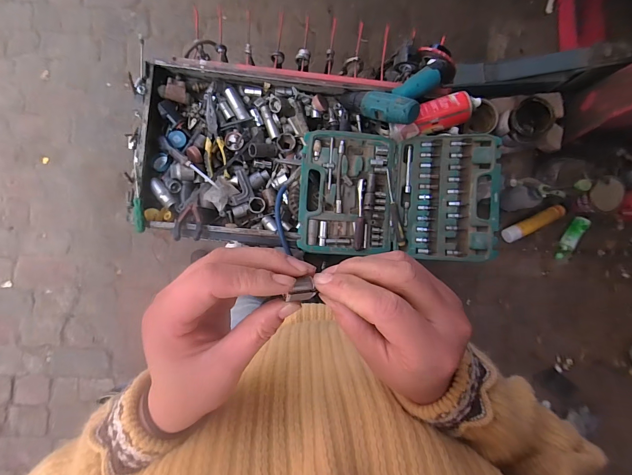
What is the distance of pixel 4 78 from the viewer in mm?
1360

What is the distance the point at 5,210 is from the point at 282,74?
137.5cm

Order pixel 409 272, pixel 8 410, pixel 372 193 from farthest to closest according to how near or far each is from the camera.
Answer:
pixel 8 410 → pixel 372 193 → pixel 409 272

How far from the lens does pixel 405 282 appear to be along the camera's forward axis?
0.182 metres

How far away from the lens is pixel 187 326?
18.3cm

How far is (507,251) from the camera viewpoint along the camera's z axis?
4.575ft

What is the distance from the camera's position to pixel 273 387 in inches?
10.79

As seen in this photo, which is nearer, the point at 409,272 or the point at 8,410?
the point at 409,272

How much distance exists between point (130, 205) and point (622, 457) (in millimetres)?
2189

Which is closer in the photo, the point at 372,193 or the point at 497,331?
the point at 372,193

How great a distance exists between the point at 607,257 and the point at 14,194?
2501mm

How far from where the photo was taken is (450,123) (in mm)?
677

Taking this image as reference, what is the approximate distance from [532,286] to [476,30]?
113.1 centimetres

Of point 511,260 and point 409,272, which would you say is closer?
point 409,272

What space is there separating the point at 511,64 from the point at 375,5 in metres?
0.623

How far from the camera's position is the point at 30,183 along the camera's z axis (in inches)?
53.04

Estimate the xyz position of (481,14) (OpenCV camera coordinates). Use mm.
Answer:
(717, -964, 1426)

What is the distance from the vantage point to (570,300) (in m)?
1.443

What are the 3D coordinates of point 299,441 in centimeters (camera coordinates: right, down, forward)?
(-1.1, 13.9, 22.5)

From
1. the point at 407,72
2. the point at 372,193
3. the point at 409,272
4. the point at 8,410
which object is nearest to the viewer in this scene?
the point at 409,272

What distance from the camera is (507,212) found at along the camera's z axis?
1.303 meters

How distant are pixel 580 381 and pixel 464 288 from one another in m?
0.683

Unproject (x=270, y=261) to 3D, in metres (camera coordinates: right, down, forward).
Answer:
(-0.026, 0.014, 0.191)
